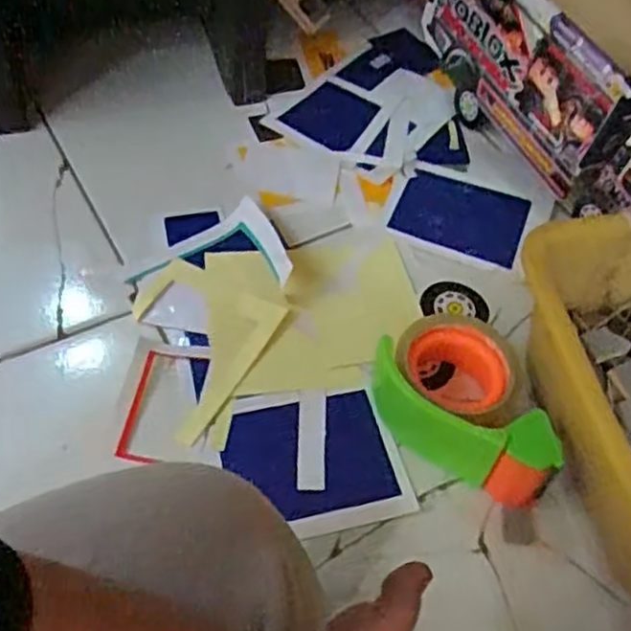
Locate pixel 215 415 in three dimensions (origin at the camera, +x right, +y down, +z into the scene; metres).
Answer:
(-0.074, 0.074, 0.556)

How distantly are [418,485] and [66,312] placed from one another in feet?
1.028

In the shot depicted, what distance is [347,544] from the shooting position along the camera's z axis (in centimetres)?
50.9

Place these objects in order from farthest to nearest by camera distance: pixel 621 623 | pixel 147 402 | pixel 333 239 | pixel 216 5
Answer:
1. pixel 216 5
2. pixel 333 239
3. pixel 147 402
4. pixel 621 623

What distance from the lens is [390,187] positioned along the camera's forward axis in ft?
2.332

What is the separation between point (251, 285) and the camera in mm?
621

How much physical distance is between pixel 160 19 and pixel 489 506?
0.604 metres

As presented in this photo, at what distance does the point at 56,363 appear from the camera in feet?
1.876

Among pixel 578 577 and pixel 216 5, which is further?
pixel 216 5

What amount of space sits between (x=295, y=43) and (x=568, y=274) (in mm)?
418

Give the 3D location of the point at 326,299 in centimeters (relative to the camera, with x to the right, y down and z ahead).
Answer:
(0.9, -1.4, 63.2)

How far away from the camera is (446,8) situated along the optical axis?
0.731 meters

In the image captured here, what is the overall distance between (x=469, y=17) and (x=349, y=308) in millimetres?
318

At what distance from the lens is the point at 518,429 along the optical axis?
0.497 meters

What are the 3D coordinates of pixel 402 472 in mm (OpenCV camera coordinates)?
(63, 113, 541)

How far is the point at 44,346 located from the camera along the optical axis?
0.573m

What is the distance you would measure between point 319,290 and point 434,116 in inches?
10.70

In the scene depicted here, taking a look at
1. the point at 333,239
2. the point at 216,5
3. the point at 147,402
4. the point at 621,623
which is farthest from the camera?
the point at 216,5

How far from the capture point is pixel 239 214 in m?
0.658

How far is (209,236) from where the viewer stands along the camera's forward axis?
2.169 ft

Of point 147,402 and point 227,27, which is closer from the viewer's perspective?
point 147,402

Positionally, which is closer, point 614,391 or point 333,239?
point 614,391

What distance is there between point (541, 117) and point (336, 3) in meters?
0.312
